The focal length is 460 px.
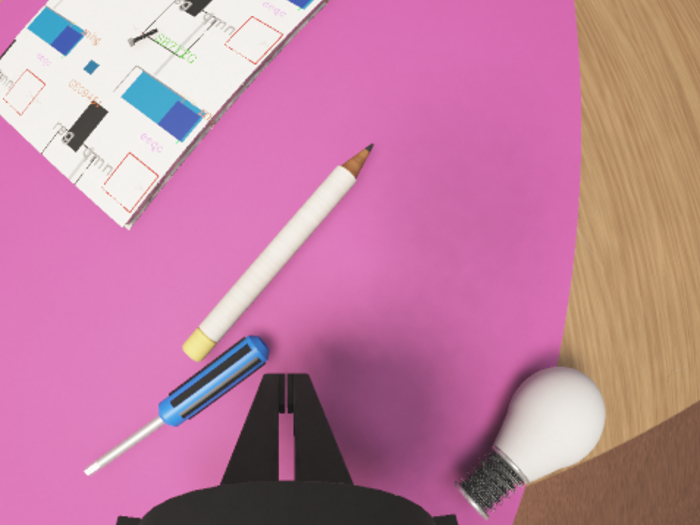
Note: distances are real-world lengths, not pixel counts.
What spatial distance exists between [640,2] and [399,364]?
1.019 ft

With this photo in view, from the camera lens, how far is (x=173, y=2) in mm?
215

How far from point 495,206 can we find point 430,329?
0.071 metres

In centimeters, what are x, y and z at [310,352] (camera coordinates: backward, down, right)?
(-21.3, 4.3, -1.8)

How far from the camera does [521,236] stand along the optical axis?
0.227 metres

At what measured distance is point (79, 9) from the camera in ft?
0.690

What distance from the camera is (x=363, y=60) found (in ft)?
0.752

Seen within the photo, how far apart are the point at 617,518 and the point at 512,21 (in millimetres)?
1320

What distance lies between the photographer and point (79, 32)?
0.209 m

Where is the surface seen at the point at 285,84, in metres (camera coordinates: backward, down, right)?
(-0.224, -0.093, -0.032)

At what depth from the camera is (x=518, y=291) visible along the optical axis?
224 millimetres

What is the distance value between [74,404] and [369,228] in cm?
17.7

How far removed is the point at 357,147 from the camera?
0.735 feet

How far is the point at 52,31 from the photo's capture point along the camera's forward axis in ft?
0.681
